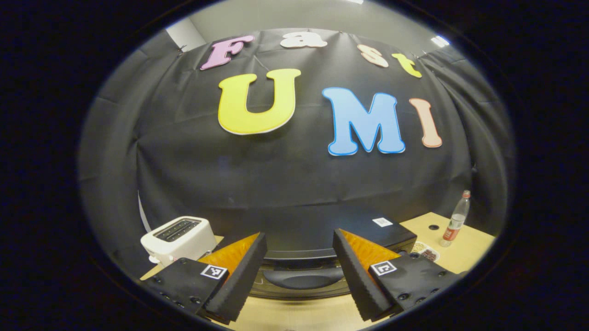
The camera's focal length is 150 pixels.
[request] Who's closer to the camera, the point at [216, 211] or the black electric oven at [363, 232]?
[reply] The black electric oven at [363, 232]
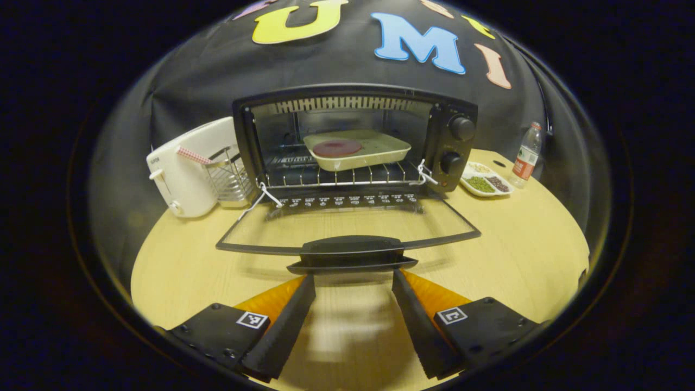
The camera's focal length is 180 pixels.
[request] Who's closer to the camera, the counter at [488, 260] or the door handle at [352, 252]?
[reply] The door handle
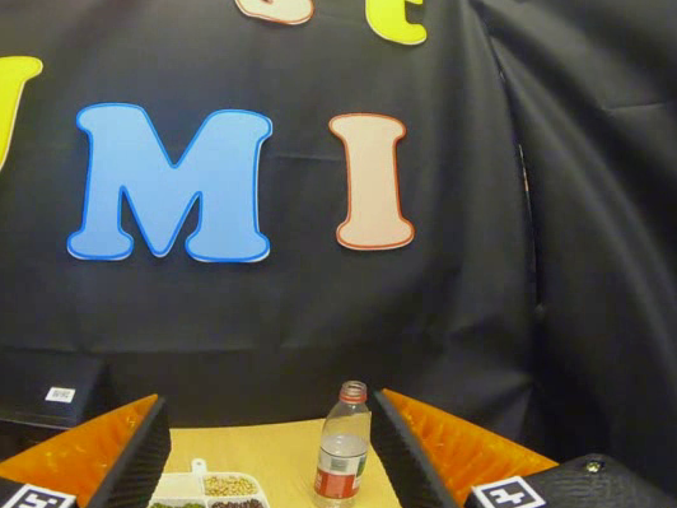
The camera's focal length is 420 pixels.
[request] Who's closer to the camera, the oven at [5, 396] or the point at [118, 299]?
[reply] The oven at [5, 396]
